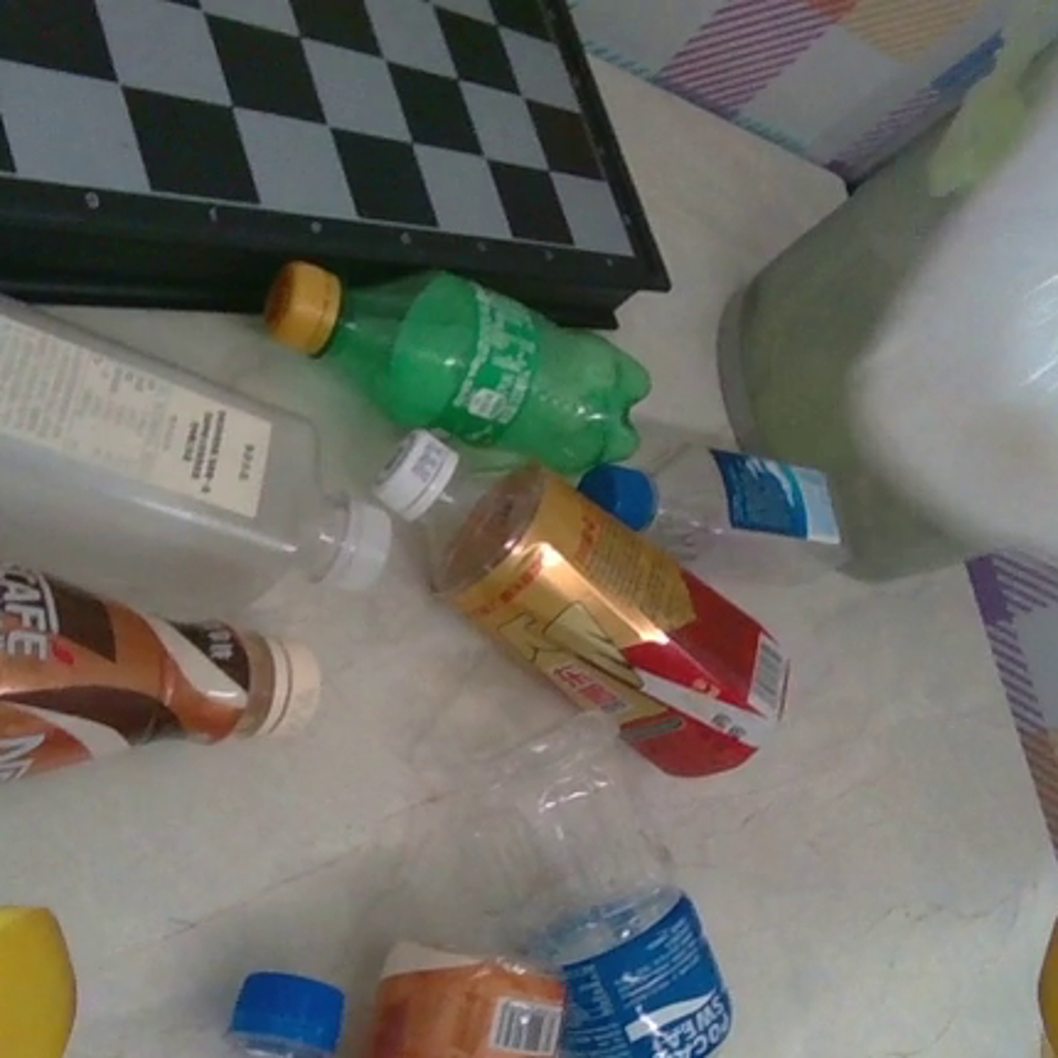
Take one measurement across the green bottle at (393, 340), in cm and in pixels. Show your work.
Actual size ≈ 15.1 cm
Edge pixels: (266, 303), (628, 409)
Apparent size = √((628 - 266)² + (409 - 303)²) = 377 px
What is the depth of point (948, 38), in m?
0.68
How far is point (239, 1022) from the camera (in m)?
0.26
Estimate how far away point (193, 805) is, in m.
0.30
